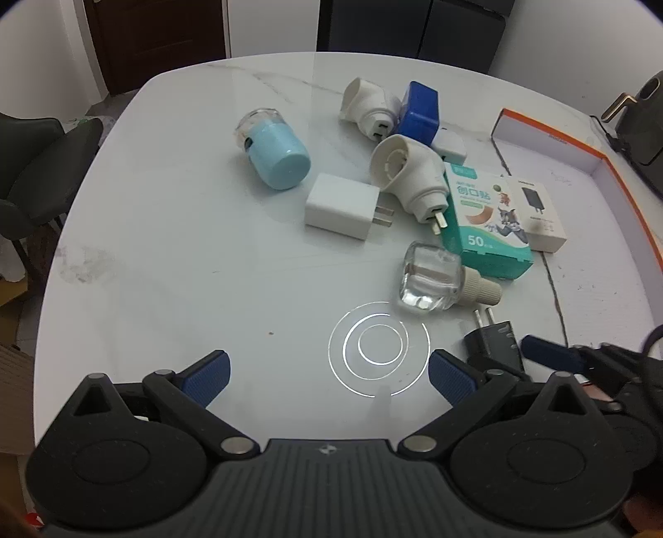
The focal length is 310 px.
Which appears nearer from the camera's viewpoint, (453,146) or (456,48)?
(453,146)

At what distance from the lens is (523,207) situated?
242mm

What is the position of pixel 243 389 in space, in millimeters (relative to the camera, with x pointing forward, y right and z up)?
(177, -54, -65)

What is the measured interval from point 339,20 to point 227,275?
1.23 metres

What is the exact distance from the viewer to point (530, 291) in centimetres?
23.1

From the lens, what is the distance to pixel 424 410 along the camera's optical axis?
17.9cm

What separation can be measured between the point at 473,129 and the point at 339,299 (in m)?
0.31

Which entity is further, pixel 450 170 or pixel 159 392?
pixel 450 170

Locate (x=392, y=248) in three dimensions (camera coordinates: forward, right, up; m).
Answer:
(0.235, 0.048, 0.027)

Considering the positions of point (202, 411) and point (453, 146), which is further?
point (453, 146)

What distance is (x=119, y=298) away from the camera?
0.19 m

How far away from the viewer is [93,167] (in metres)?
0.26

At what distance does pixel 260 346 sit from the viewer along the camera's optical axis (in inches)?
7.50

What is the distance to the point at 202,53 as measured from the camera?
4.907 ft

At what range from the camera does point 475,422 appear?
66mm

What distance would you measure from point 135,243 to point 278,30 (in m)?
1.13

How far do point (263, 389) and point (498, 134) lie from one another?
0.40m

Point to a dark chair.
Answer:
[37,178]
